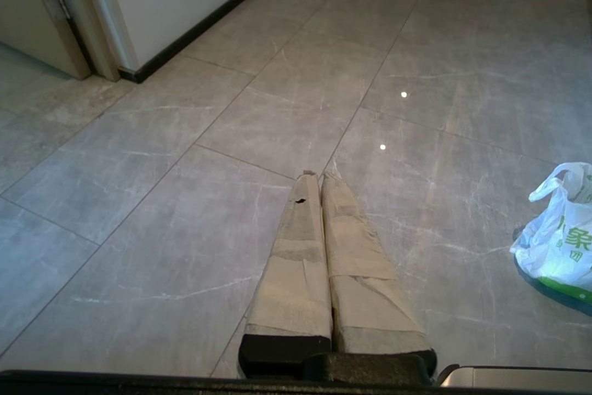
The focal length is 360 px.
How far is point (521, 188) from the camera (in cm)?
104.1
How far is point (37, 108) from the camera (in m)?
1.24
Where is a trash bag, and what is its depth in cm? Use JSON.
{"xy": [573, 248], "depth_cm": 75.1}
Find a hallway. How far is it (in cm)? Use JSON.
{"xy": [113, 184], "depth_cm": 101.9}
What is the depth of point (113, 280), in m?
0.84
